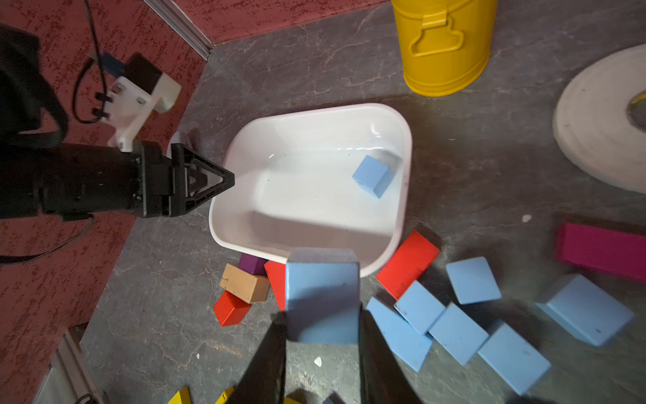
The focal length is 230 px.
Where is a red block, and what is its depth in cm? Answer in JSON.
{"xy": [416, 253], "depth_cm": 21.9}
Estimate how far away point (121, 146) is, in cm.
22.7
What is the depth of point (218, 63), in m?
0.55
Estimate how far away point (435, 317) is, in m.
0.19
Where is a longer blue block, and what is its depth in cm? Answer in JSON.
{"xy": [409, 344], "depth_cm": 20.0}
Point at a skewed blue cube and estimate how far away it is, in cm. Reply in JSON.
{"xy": [373, 175], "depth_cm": 24.8}
